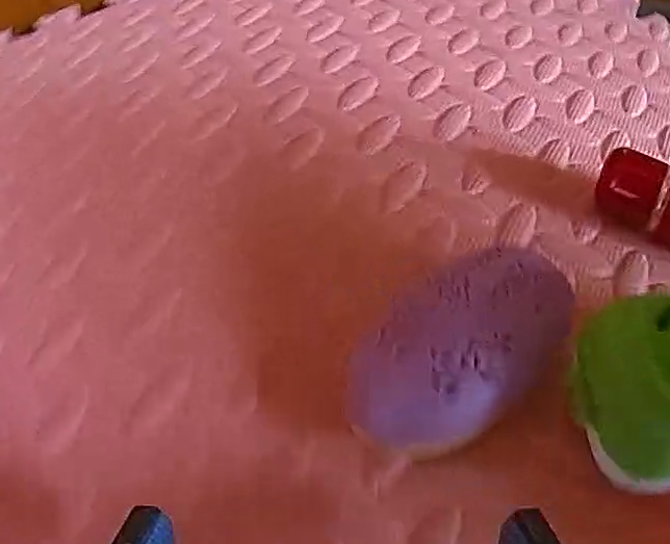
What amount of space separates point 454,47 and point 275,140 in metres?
0.108

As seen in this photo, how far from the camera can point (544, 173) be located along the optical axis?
9.23 inches

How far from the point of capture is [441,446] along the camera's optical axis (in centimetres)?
14.5

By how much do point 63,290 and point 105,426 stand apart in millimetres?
57

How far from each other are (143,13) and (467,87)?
19.1cm

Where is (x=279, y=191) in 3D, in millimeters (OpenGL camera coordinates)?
(-20, 29, -231)

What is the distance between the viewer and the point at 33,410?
0.575 ft

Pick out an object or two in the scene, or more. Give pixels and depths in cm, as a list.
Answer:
- pink foam mat (133, 206): 22.9 cm
- purple oval block (461, 352): 15.1 cm

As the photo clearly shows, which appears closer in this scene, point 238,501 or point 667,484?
point 667,484

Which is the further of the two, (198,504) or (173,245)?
(173,245)

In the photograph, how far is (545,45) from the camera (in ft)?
0.976

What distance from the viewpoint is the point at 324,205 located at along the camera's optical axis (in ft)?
0.737

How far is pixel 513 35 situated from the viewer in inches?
11.90

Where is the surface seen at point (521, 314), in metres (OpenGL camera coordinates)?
(0.048, -0.010, -0.160)

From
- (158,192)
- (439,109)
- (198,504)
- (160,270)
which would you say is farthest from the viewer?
(439,109)

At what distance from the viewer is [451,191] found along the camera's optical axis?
0.228m

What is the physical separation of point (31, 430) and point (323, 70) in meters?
0.196

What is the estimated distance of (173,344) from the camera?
190 mm
